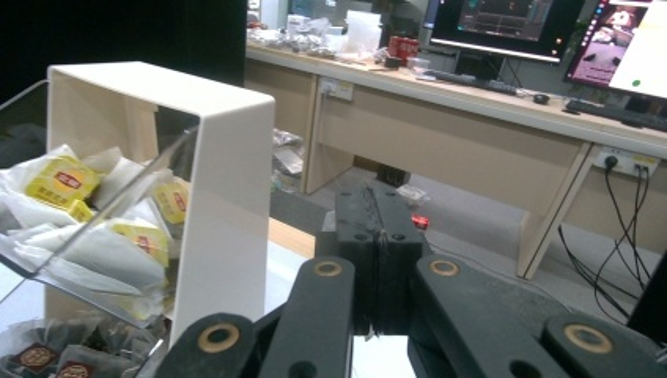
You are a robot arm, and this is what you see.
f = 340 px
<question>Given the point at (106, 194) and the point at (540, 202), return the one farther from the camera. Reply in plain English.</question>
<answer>I'd go with the point at (540, 202).</answer>
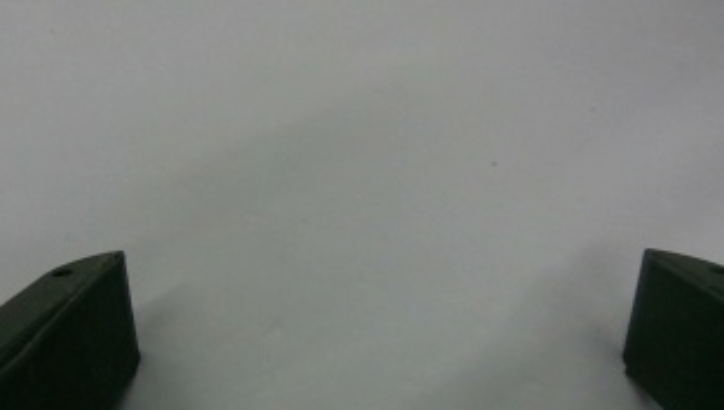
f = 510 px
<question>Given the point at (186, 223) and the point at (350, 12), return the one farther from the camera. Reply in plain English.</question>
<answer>I'd go with the point at (350, 12).</answer>
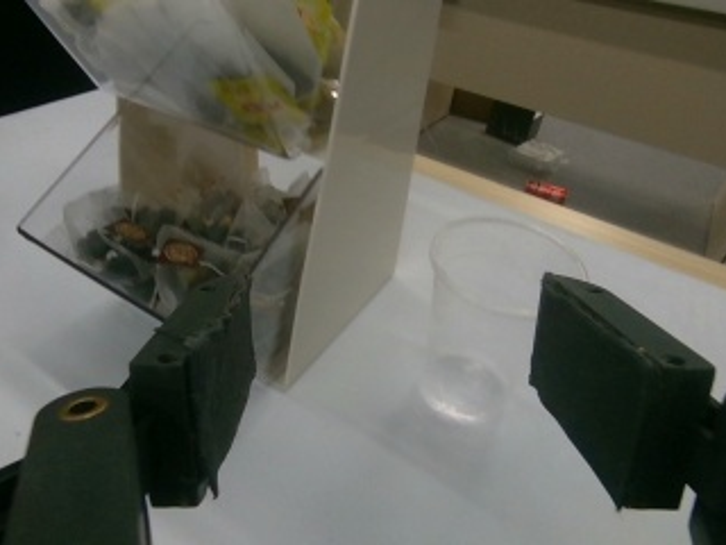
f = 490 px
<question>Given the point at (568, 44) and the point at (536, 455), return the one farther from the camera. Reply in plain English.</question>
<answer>I'd go with the point at (568, 44).</answer>
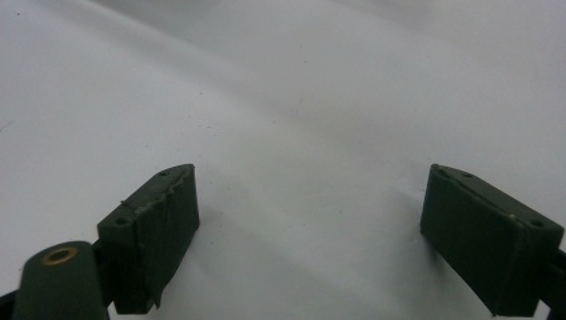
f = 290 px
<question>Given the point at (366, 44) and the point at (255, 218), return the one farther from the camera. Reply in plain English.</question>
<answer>I'd go with the point at (366, 44).</answer>
